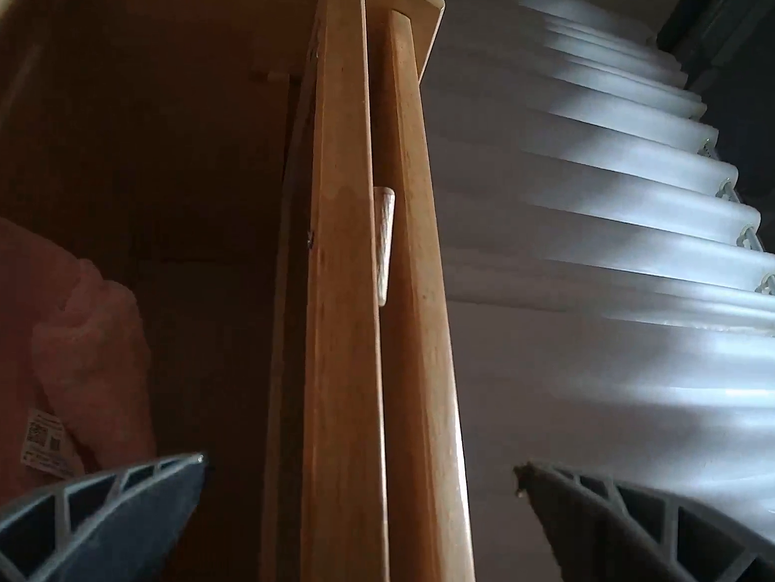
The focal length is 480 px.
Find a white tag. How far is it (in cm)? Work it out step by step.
Location: (49, 451)
Edge pixels: (46, 473), (63, 426)
Size in pixels = sqrt((63 - 46)^2 + (473 - 426)^2) = 50 px
Physical size ≈ 2.7 cm
Depth = focal length * physical size / size in pixels = 480 * 2.7 / 50 = 25.9 cm
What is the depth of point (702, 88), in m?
2.195
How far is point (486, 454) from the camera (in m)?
1.123
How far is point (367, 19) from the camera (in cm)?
24.9
